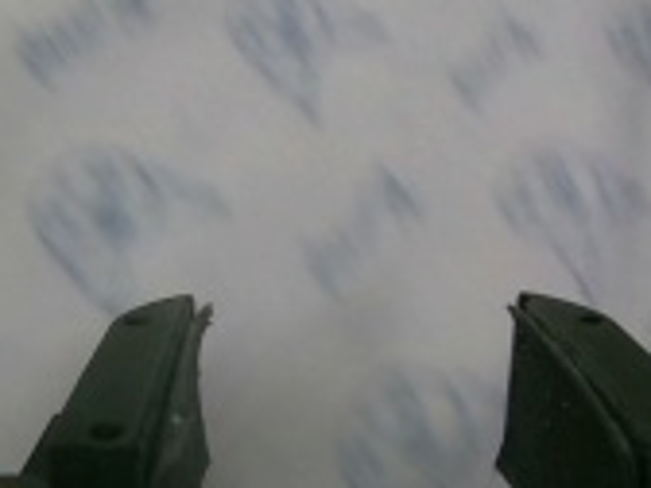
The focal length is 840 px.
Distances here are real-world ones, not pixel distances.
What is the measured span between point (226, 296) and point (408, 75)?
0.07 metres

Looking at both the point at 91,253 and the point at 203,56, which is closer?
the point at 91,253

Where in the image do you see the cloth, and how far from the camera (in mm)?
(385,79), 172 mm

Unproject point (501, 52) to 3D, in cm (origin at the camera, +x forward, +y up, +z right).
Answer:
(18.5, 4.0, 3.7)

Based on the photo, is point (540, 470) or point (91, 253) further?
point (91, 253)

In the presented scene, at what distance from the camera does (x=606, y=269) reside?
16.4 cm

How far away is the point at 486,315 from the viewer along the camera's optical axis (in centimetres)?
15.1

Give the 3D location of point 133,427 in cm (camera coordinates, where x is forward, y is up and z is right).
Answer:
(7.3, -1.6, -1.7)

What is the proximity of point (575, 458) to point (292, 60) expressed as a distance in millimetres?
107

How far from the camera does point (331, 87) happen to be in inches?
6.56

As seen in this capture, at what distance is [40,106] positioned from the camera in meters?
0.15

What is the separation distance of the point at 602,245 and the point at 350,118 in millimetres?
55

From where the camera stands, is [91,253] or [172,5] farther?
[172,5]

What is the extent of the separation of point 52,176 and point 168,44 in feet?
0.12

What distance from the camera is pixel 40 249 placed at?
13.3cm

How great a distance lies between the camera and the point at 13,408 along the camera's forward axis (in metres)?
0.12

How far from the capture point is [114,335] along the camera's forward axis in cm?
9.1

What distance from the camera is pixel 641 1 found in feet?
0.68
